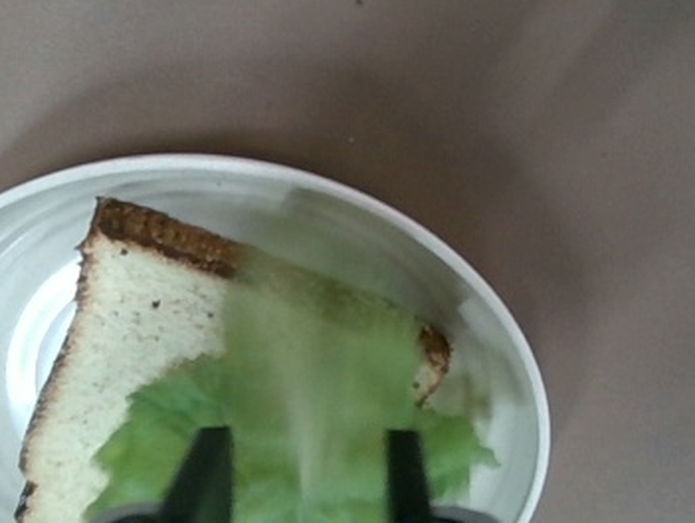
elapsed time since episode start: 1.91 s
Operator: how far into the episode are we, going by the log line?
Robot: 1.91 s
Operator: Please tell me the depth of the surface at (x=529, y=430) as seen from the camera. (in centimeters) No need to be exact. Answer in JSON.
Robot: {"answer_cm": 23}
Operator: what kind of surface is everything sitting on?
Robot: It's a plain, brownish-grey flat surface.
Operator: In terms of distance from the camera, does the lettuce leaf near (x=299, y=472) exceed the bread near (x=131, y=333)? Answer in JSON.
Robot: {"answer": false}
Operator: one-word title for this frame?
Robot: Sandwich
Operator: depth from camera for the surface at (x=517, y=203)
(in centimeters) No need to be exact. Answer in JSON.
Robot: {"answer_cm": 21}
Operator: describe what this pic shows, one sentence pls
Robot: A gripper is at a white plate holding a slice of bread with green lettuce over it, and part of the lettuce is blurred.
